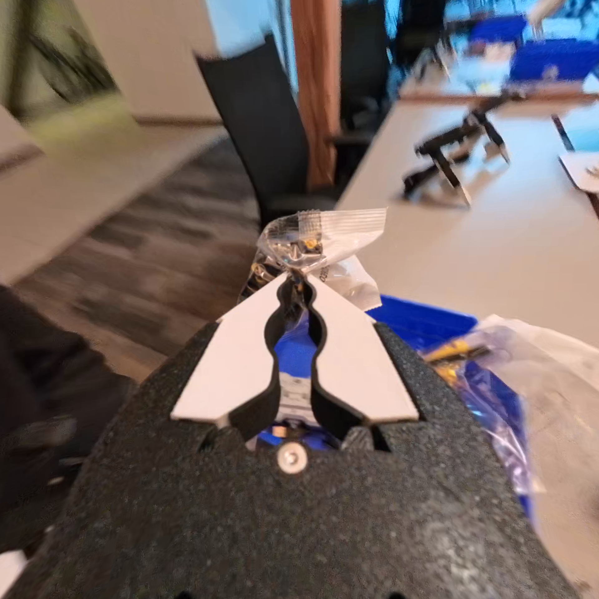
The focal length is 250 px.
From the lens, pixel (502, 176) is about 71.4 centimetres away.
From where the picture was taken, the blue bin at (424, 319) is about 33.3 centimetres away.
The camera sees pixel (119, 408) at a depth of 36.4 centimetres.
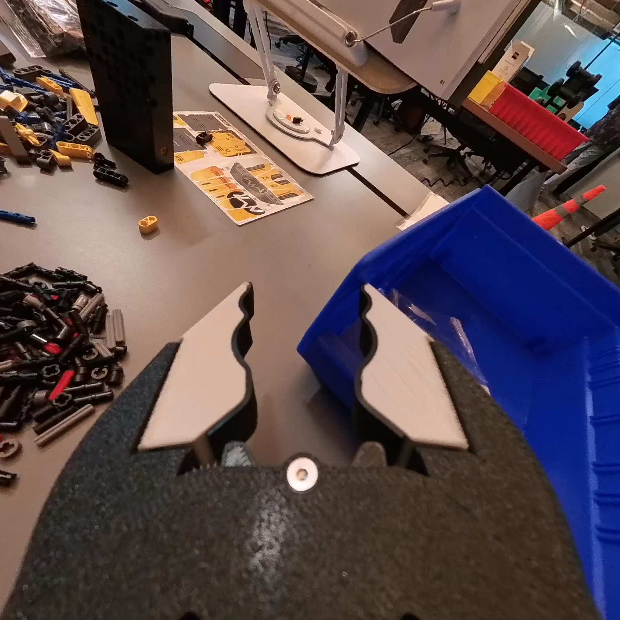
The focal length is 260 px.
From the lens, the tall black block at (130, 84) is about 20.0 centimetres away.
From where the picture was taken, the blue plastic bin at (486, 255) is about 31.9 centimetres away.
The camera sees the sticker sheet at (234, 174) at a depth of 30.1 centimetres.
